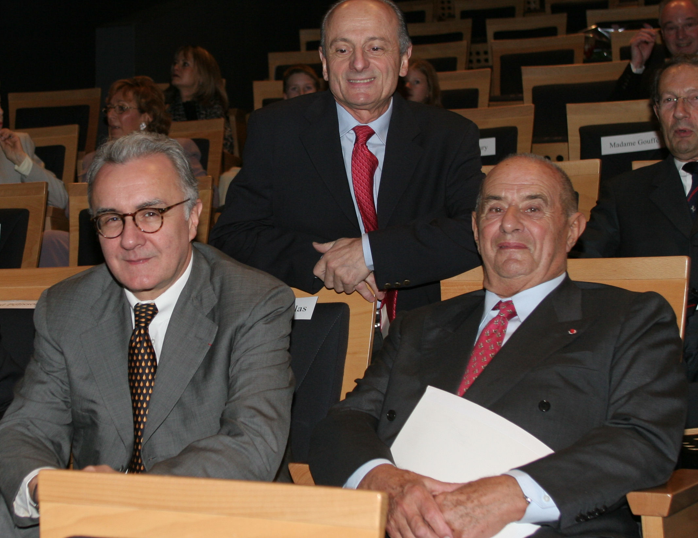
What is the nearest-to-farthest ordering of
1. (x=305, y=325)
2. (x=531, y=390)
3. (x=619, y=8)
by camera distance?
(x=531, y=390) → (x=305, y=325) → (x=619, y=8)

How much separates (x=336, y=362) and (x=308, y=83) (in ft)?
10.3

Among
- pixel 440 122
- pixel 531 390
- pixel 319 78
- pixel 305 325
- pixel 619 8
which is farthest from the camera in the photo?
pixel 619 8

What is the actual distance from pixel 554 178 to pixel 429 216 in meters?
0.52

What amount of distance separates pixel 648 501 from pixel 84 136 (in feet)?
19.6

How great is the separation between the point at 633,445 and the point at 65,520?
3.41ft

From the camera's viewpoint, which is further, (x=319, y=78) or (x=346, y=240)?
(x=319, y=78)

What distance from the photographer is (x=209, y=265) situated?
187 centimetres

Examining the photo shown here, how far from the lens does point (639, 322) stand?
168 cm

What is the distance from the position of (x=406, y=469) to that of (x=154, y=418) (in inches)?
21.6

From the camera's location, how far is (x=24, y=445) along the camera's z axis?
1.62m

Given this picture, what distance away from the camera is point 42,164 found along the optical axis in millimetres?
4577

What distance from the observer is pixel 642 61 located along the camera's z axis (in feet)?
15.0

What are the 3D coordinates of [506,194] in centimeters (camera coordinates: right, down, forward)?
(39, -19, 191)

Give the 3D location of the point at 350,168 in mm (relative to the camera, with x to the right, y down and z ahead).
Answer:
(6, -309, 2395)

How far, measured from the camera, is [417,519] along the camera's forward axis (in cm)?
144

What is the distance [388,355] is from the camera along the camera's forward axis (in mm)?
1926

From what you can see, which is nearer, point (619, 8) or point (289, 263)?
point (289, 263)

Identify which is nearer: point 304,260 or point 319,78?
point 304,260

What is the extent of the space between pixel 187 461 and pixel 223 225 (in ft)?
3.43

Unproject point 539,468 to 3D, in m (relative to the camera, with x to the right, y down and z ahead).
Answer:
(0.37, 0.38, 1.48)

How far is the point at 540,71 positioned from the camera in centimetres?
531

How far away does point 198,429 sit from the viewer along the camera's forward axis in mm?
1671
